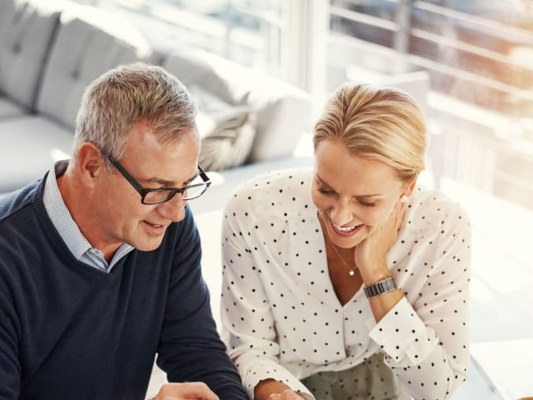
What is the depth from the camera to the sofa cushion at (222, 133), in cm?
294.1
